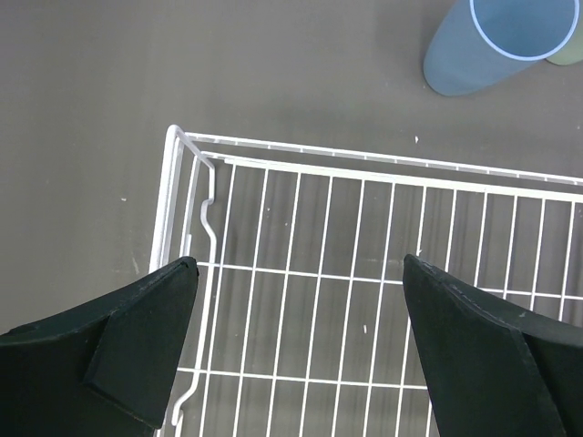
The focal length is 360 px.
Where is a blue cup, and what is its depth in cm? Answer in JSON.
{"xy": [486, 40], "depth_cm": 23.7}
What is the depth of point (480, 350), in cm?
8.3
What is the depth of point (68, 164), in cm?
31.6
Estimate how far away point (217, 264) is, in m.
0.32
